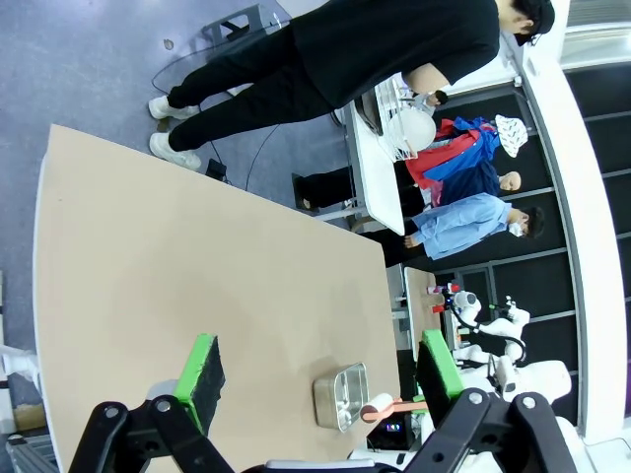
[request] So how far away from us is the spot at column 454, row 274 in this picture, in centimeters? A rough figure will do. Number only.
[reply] 465
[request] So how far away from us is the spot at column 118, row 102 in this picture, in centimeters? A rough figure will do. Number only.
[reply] 130
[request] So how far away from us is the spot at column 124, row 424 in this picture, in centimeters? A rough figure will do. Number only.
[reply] 9
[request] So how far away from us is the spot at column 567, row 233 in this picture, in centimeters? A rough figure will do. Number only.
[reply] 394
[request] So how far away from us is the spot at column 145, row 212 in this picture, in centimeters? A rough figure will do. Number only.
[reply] 41
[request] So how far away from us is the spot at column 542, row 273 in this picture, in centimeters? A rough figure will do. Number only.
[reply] 415
